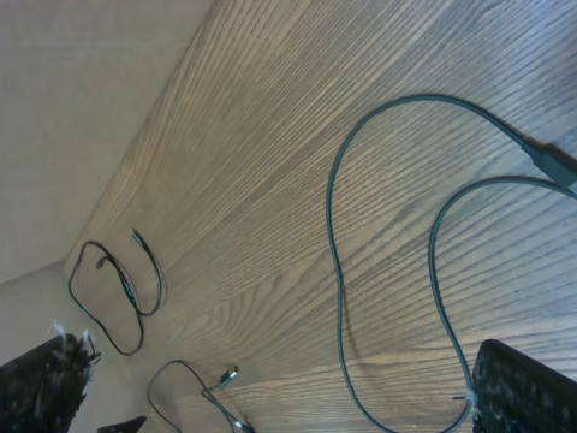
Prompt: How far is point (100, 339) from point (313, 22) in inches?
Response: ~34.1 inches.

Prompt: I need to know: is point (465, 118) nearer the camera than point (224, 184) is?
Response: Yes.

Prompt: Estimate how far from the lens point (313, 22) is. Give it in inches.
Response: ~12.5 inches.

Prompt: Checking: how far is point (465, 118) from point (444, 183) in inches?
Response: ~2.0 inches.

